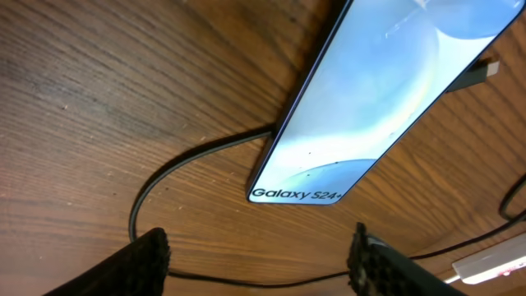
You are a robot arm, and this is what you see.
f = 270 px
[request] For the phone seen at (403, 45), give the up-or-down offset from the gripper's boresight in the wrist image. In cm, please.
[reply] up 6.2
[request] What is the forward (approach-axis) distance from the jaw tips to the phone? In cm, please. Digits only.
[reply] 4.7
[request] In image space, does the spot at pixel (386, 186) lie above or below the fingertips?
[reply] above
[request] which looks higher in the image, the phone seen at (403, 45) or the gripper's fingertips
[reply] the phone seen at (403, 45)
